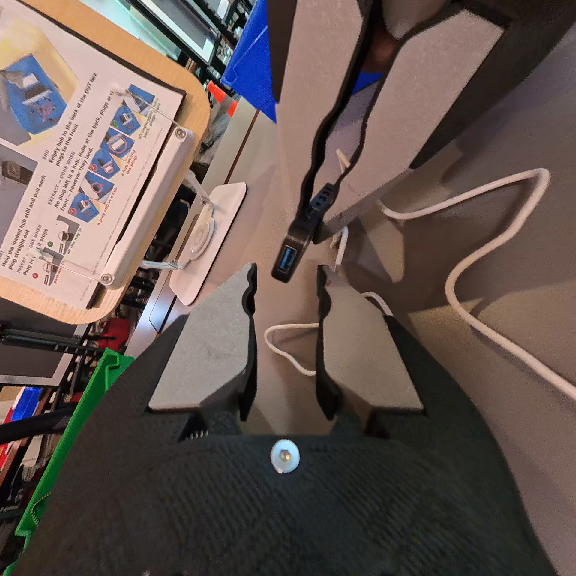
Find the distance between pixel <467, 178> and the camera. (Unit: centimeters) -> 15.3 cm.
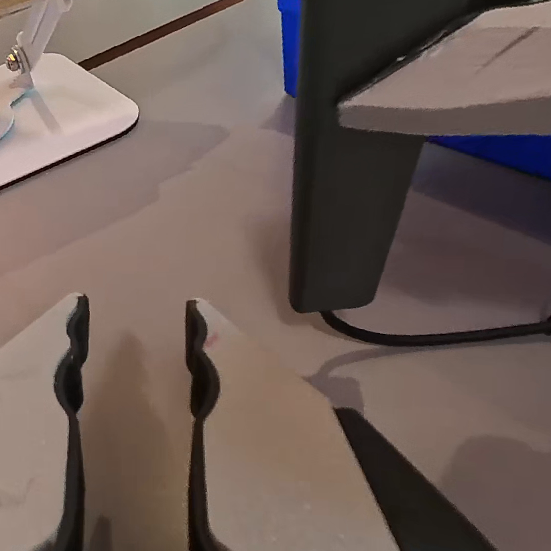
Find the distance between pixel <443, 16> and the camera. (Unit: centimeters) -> 11.6 cm.
